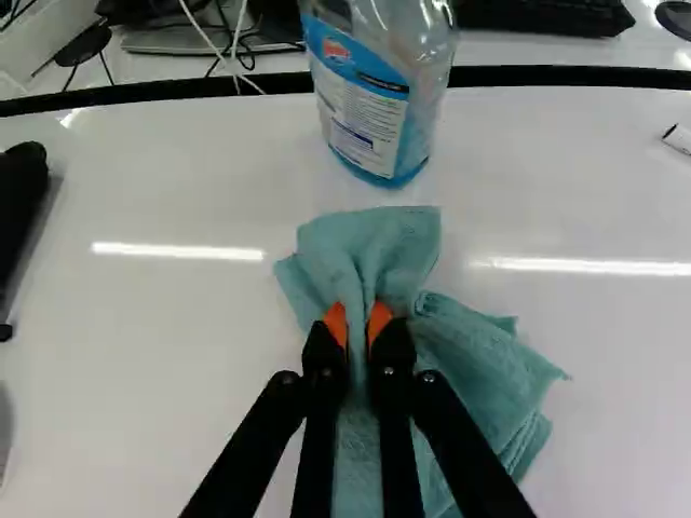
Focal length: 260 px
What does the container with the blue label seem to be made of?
Clear plastic
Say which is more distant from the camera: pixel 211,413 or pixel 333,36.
pixel 211,413
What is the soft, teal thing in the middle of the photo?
It is a cloth or small towel, bunched up between the gripper's jaws.
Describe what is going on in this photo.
A black gripper with orange tips is holding a teal cloth over a shiny white surface. A clear bottle with a blue and white label and some blue liquid stands just beyond it. Cables and what looks like a keyboard can be seen in the background, past a dark edge.
